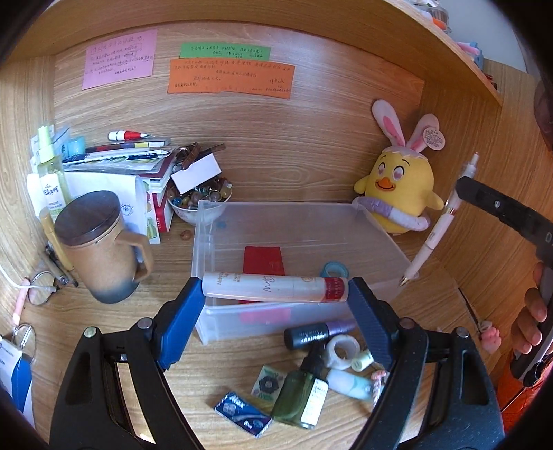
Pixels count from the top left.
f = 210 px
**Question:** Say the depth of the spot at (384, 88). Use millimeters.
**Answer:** around 336 mm

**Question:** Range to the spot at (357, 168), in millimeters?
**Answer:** around 451 mm

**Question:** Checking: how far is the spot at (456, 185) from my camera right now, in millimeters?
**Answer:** around 119 mm

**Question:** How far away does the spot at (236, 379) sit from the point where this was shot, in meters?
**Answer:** around 0.168 m

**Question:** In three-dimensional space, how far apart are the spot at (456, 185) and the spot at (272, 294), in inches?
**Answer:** around 6.3 in

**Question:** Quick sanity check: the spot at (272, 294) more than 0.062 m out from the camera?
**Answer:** yes

